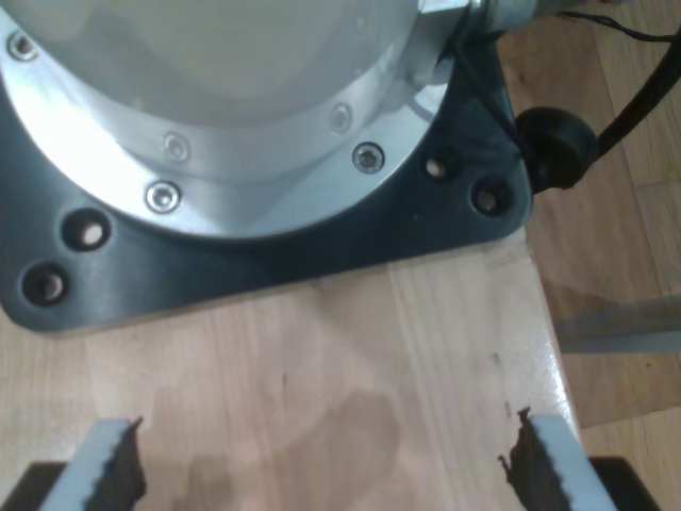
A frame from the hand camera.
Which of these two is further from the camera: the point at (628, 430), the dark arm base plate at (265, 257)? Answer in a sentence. The point at (628, 430) lies farther out.
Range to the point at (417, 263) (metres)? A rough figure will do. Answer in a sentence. That's 0.18 metres.
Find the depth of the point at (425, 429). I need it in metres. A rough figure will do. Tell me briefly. Roughly 0.18 metres from the viewpoint.
